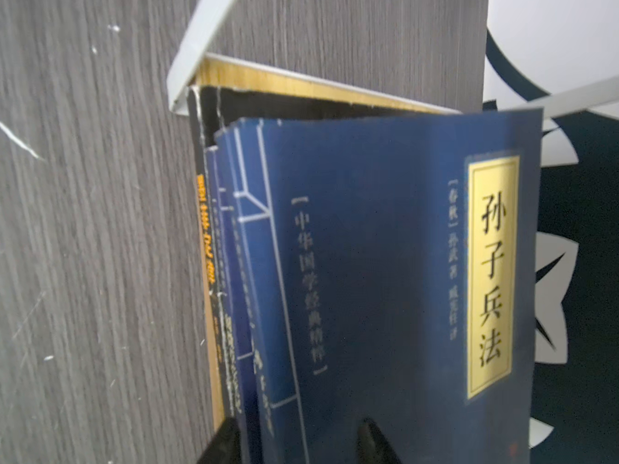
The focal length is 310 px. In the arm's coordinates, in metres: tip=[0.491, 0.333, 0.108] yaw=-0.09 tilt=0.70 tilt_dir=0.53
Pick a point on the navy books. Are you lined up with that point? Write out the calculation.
Navy books: pixel (382, 274)
Spot straight below the gripper: (298, 434)
Offset right in the picture ≈ 0.025 m
Offset up in the picture ≈ 0.044 m
Picture right, in the arm's axes = (cos(yaw), sin(yaw)) = (cos(-0.09), sin(-0.09)) = (0.996, -0.090)
Picture up, in the arm's axes = (-sin(yaw), cos(yaw)) = (0.090, 0.996)
Move = offset right × picture right + offset up × picture up = 0.025 × (0.996, -0.090) + 0.044 × (0.090, 0.996) = (0.029, 0.042) m
Target = tip + move = (0.491, 0.333) + (0.029, 0.042) = (0.520, 0.375) m
Distance to move = √(0.029² + 0.042²) = 0.051 m
Lined up (within 0.02 m)? 0.051 ≥ 0.02, so no
